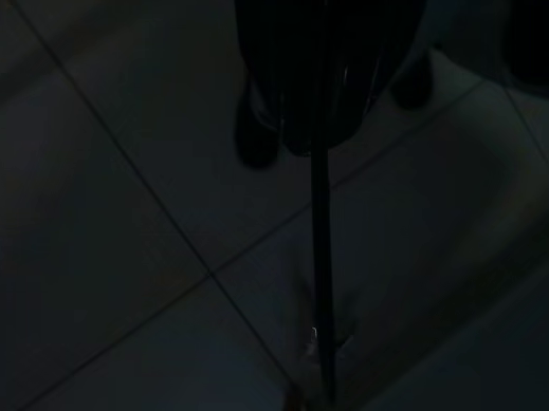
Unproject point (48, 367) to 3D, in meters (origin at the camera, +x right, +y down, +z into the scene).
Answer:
(-0.364, 0.261, 0.673)

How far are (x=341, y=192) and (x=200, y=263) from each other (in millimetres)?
254

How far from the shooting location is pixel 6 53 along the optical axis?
61.9 centimetres

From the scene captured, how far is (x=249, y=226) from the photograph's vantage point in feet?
2.21

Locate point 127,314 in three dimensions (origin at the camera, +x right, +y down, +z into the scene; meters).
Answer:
(-0.234, 0.173, 0.668)

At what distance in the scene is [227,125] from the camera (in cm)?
65.8

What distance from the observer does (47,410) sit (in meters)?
0.68

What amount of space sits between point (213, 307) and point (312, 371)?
0.651 feet

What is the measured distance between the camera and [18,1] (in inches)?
24.25

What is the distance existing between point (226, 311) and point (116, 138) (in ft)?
1.06

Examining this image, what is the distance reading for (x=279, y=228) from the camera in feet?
2.22

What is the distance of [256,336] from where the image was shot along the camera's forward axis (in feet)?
2.25

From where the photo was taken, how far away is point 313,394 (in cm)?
70.2

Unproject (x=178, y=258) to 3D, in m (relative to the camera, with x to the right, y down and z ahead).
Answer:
(-0.153, 0.084, 0.667)

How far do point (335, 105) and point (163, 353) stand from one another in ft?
2.22

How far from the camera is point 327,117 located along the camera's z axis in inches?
3.30

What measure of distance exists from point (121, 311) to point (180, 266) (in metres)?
0.12

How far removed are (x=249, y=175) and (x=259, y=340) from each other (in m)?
0.27
